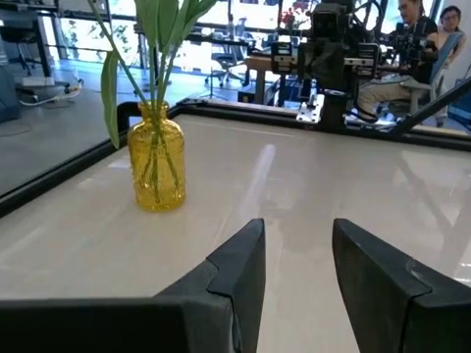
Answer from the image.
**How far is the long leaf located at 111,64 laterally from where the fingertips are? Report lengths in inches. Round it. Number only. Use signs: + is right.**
-7

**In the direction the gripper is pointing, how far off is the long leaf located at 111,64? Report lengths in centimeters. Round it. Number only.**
27

